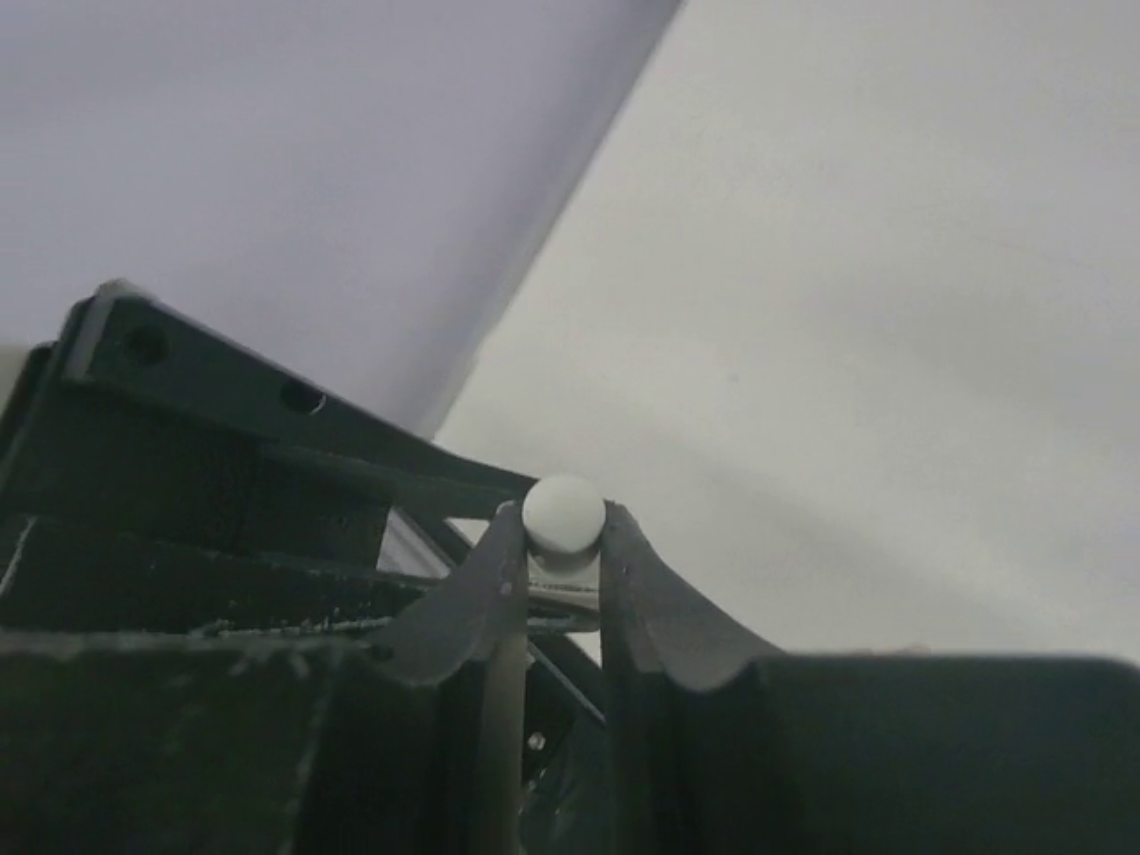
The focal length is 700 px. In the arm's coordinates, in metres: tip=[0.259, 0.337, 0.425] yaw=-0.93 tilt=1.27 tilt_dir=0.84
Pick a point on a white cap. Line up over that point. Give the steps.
White cap: pixel (563, 513)
Where the gripper would land: (903, 623)
Offset right in the picture ≈ 0.010 m (measured in the arm's xy plane; from this camera angle, the point appears left of the landing spot)
Offset up in the picture ≈ -0.004 m
Picture right, in the arm's axes = (cos(yaw), sin(yaw)) = (cos(-0.93), sin(-0.93)) = (0.598, -0.802)
Picture up, in the arm's axes = (-sin(yaw), cos(yaw)) = (0.802, 0.598)
Move = offset right × picture right + offset up × picture up = 0.010 × (0.598, -0.802) + (-0.004) × (0.802, 0.598) = (0.003, -0.010) m
Goal = tip + move = (0.259, 0.337) + (0.003, -0.010) = (0.262, 0.327) m
Distance to move = √(0.003² + (-0.010)²) = 0.010 m
Lined up before moving (within 0.02 m)? 0.010 < 0.02, so yes
